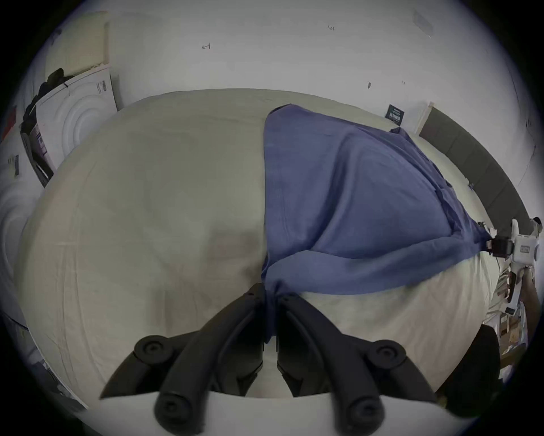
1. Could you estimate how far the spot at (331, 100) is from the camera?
697 millimetres
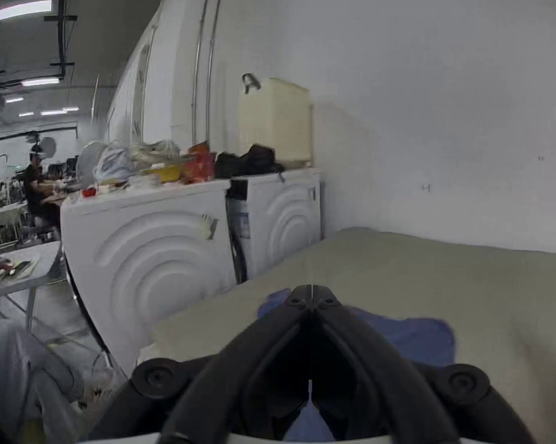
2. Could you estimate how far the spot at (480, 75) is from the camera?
578 millimetres
